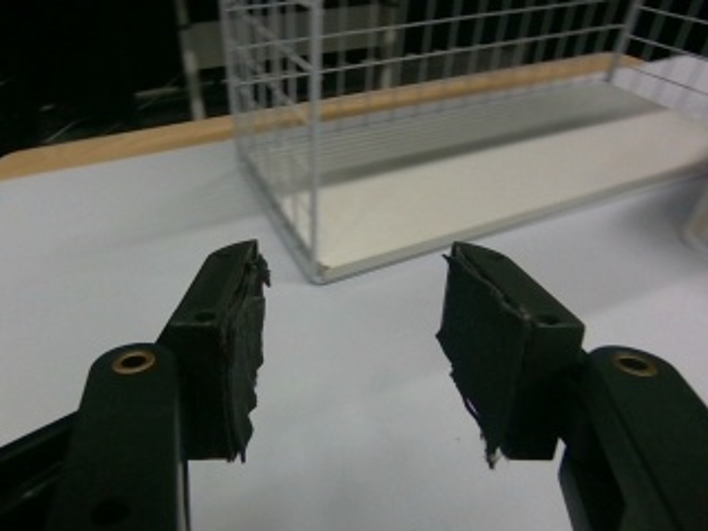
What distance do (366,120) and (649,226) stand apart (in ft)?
0.760

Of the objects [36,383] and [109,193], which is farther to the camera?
[109,193]

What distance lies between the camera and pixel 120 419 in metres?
0.058

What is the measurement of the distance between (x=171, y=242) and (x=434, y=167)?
20.1 cm

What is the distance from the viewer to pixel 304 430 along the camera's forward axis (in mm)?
213

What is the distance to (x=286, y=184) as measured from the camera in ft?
1.127

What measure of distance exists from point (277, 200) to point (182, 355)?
0.259 meters

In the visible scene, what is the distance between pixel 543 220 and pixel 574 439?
0.288 meters

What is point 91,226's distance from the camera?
31.4 centimetres

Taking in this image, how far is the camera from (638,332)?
0.269 meters

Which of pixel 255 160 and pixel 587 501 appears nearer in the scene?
pixel 587 501

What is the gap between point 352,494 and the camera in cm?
19.3

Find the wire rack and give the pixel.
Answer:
[459,133]

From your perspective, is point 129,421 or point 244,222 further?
point 244,222

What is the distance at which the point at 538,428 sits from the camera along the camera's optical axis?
0.276 feet

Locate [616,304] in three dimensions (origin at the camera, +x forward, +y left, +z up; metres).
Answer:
(0.286, -0.148, -0.022)

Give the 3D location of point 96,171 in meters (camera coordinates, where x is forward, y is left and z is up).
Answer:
(0.365, 0.206, 0.075)

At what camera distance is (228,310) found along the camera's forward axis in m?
0.079
